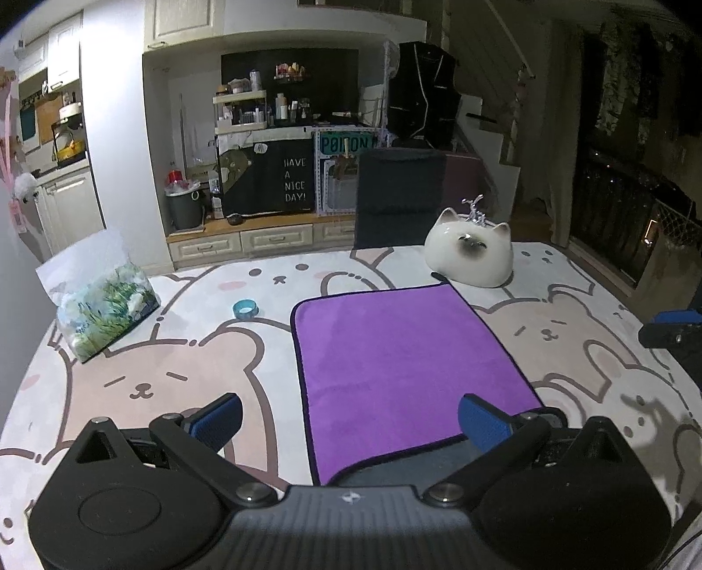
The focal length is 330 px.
Camera-to-spot at column 117, row 408 range in feet? -> ~1 ft.
Work out how far the spot at column 436, row 151 is from the camera's viewpoint. (in feet) -> ~4 ft.
In terms of depth, which comes first from the camera: the spot at column 120, row 183 or the spot at column 141, row 247? -> The spot at column 120, row 183.
Given the spot at column 553, row 250 and the spot at column 453, row 111, return the one closer to the camera. -> The spot at column 553, row 250.
Are the camera and the spot at column 592, row 131 separated by more than 3 ft? -> Yes.
How far is it from the spot at column 117, row 408 over to the spot at column 436, row 151 in feet? -> ~4 ft.
